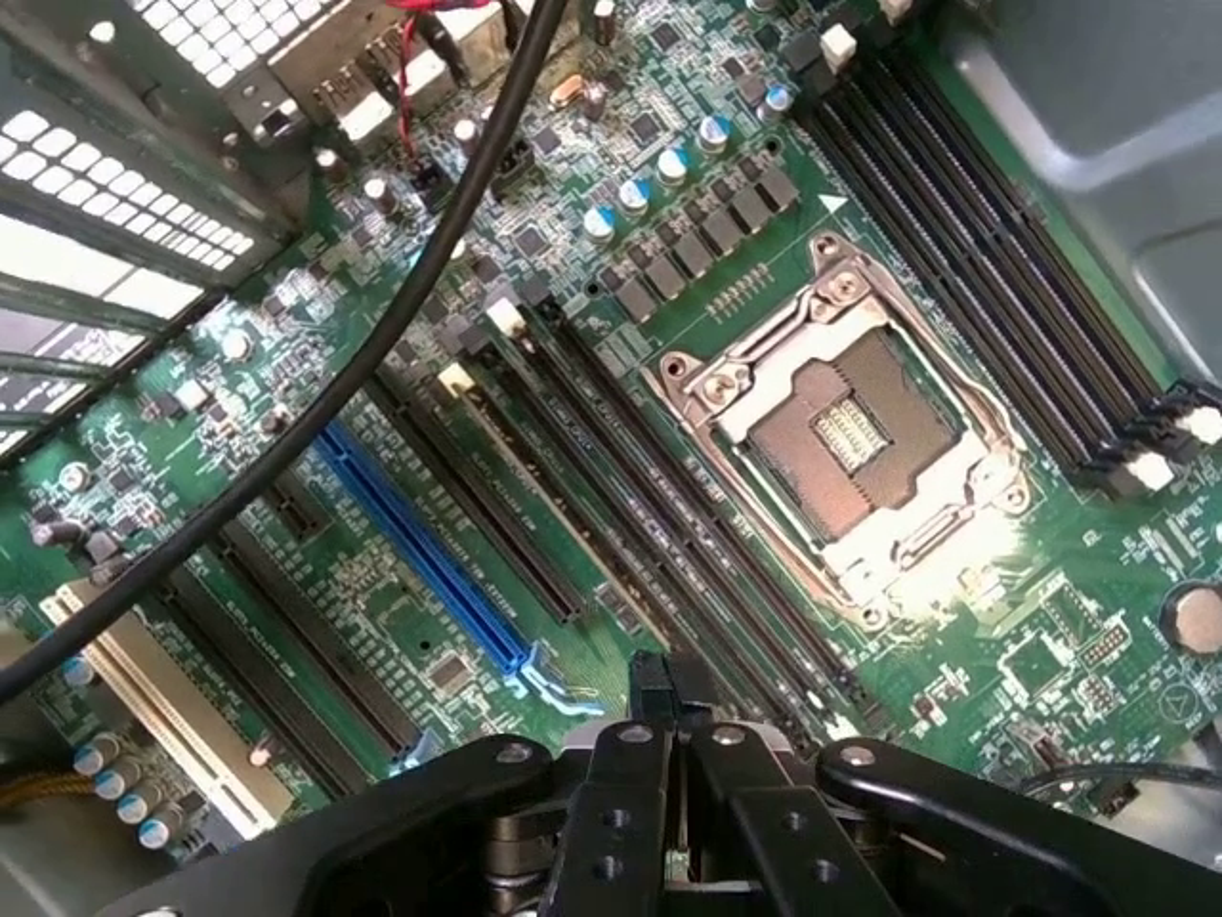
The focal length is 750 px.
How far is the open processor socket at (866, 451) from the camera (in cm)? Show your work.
Physical size ≈ 8.4 cm
Edges: (761, 324), (944, 545)
Size in the image = √((944 − 761)² + (545 − 324)²) = 287 px
Distance from the camera = focal length × physical size ÷ size in the image = 750 × 8.4 ÷ 287 = 22.0 cm
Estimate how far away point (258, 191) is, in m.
0.194
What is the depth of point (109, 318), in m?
0.183
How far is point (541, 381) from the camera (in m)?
0.215
